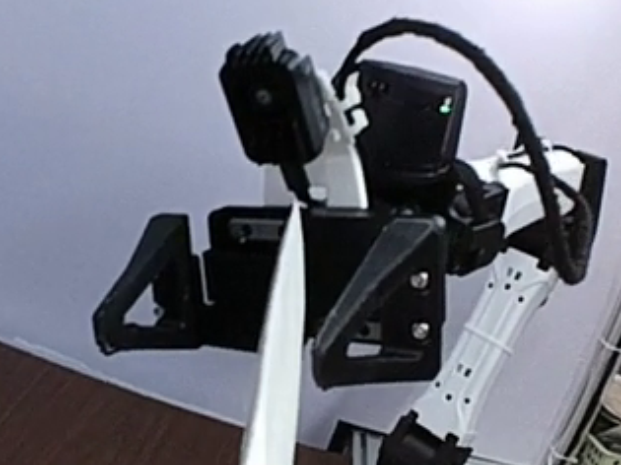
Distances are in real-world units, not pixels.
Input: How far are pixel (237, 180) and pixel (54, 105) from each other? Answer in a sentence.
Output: The estimated distance from pixel (54, 105) to pixel (237, 180) is 0.261 metres.
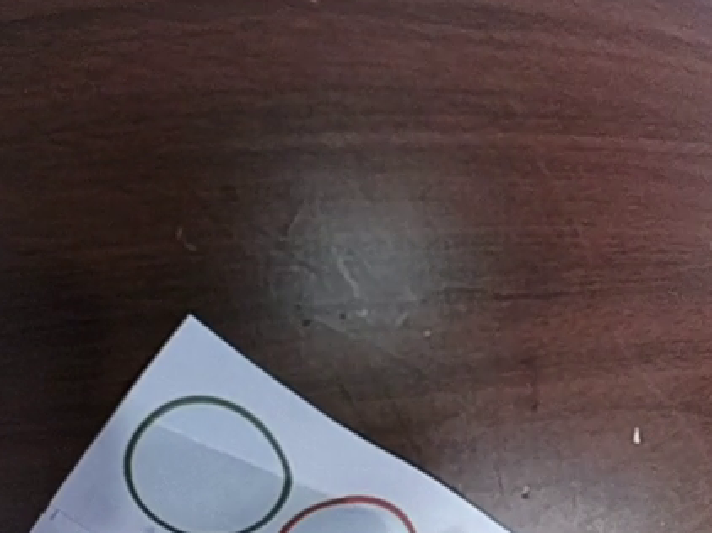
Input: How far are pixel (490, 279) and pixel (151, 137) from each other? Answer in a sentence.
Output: The estimated distance from pixel (151, 137) to pixel (490, 279) is 0.083 metres.
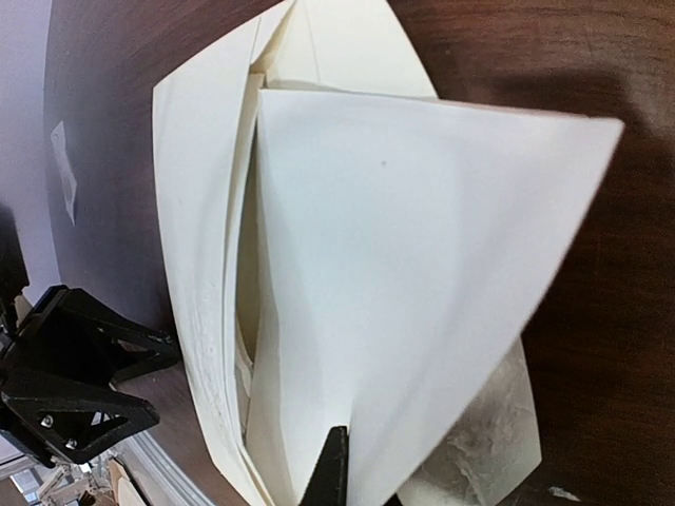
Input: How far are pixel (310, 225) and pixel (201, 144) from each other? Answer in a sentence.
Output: The estimated distance from pixel (201, 144) to pixel (310, 225) is 0.060 metres.
